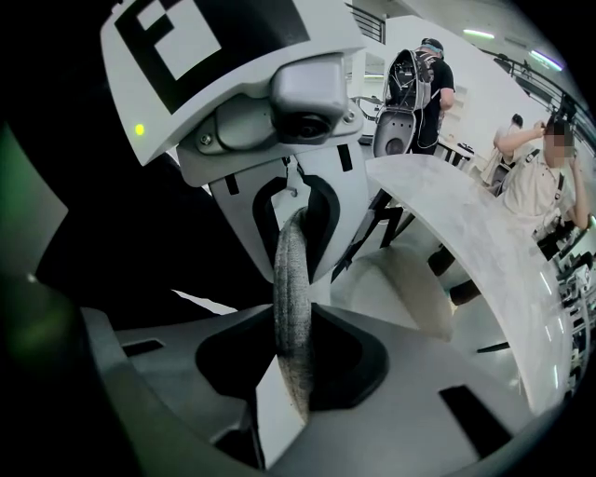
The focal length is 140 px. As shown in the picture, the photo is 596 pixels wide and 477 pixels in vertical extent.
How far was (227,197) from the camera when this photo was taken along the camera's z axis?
0.098 metres

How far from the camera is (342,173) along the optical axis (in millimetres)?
97

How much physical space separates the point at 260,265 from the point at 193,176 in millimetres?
96

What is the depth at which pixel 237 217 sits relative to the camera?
0.103 m

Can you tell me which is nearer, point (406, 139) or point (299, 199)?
point (406, 139)

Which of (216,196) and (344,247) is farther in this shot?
(344,247)

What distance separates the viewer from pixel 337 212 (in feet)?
0.351

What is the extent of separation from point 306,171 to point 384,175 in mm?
305

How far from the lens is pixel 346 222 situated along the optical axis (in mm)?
109

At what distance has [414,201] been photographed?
232mm

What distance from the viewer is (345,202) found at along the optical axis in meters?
0.104

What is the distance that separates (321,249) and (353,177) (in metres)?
0.063

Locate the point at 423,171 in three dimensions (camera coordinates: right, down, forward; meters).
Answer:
(0.392, -0.201, 0.330)

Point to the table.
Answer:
(475, 243)

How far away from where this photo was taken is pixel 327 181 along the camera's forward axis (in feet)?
0.322

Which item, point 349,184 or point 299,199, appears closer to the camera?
point 349,184

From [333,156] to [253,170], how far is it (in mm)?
60

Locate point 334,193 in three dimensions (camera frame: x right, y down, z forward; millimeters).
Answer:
(28, -32, 102)
